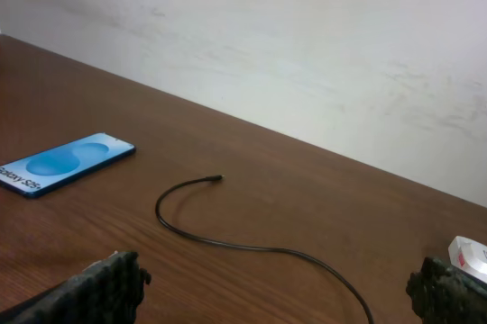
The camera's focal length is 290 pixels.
Listing them left to right as the camera sees them, which should I name first, the white adapter or the phone?
[1] the white adapter
[2] the phone
2
Sweeping a ruler's edge bottom-to-top across the picture, which object does it meet first, the phone or the white adapter?
[1] the phone
[2] the white adapter
2
Zoomed in at the bottom of this image and scrolling up, which of the white adapter or the phone comes into view first?
[1] the phone
[2] the white adapter
2
If the phone were pushed straight away from the white adapter, which way would it move from the camera's view, left or right?
[1] right
[2] left
2
